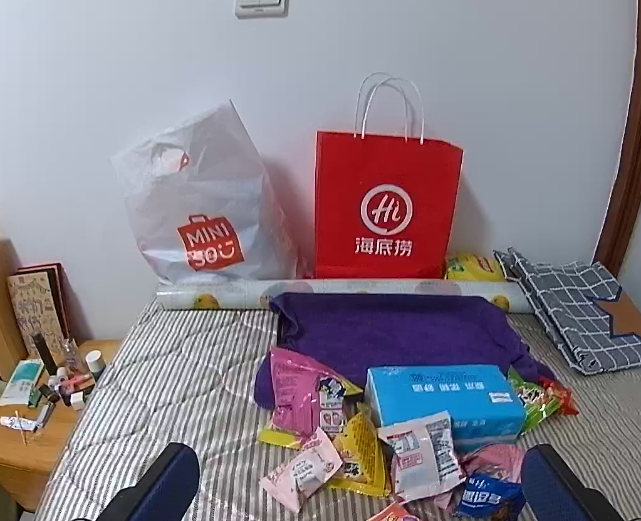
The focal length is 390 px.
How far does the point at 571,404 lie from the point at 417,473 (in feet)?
0.822

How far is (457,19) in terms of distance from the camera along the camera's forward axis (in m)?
0.570

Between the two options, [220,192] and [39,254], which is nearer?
[220,192]

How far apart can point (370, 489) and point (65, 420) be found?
614mm

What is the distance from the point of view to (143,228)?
0.579m

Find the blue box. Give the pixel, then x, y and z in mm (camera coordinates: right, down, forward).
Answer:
[448,404], at (122, 134, 333)

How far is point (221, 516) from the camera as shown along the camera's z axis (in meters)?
0.272

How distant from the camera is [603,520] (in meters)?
0.052

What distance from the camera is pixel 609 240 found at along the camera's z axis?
71.9cm

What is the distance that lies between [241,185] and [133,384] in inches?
12.32

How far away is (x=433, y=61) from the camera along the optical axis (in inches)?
23.92

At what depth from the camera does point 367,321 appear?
57.4 centimetres

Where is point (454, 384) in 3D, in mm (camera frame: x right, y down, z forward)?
(135, 122, 358)

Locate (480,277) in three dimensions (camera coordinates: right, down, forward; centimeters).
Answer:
(29.5, 2.4, 67.4)

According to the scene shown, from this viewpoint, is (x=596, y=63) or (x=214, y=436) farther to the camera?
(x=596, y=63)

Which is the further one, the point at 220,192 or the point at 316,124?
the point at 316,124

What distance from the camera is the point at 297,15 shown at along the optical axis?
0.570 m

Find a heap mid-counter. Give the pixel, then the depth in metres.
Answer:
(217, 353), 0.501 metres

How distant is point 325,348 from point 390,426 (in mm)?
209
